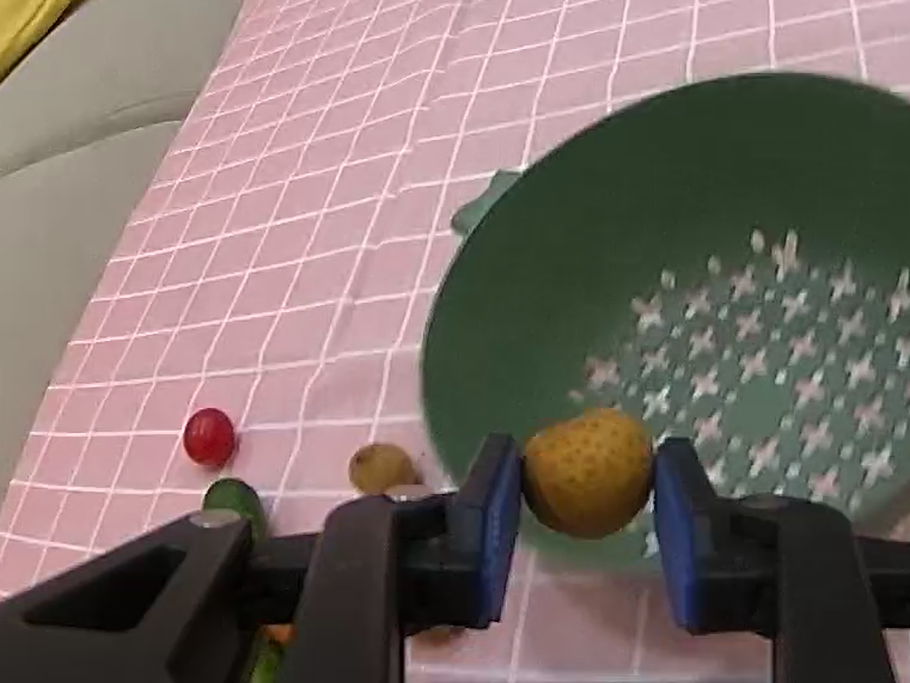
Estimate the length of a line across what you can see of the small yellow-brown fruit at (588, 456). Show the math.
Physical span ≈ 2.0 cm
Endpoints: (588, 412), (588, 538)
Apparent span = 538 − 412 = 126 px
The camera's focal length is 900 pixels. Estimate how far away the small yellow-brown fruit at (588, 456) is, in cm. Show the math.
Depth = focal length × physical span ÷ apparent span = 900 × 2.0 ÷ 126 = 14.3 cm
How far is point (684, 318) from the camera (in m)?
0.379
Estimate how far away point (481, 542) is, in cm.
9.7
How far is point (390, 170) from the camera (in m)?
0.546
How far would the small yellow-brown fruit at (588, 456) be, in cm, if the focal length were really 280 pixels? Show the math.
Depth = focal length × physical span ÷ apparent span = 280 × 2.0 ÷ 126 = 4.4 cm
